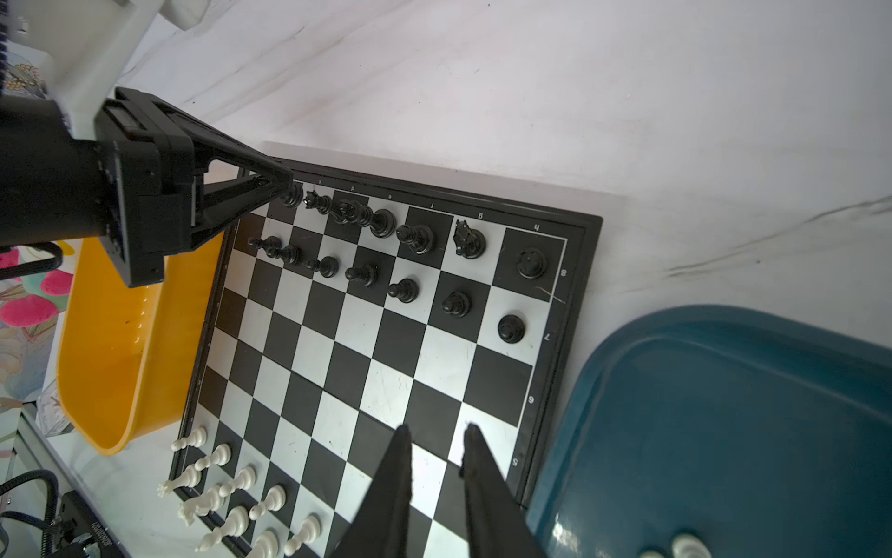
The direction the blue tray @ 726,431 must move sideways to be horizontally centred in the image is left.
In this photo, the way the blue tray @ 726,431 must go, left or right, to reach the white pawn @ 274,501 is left.
Horizontally, the gripper falls on this side of the black pawn @ 404,291 in the photo: right
Compared with the white pawn @ 274,501, the blue tray @ 726,431 is, in distance from the camera, closer.
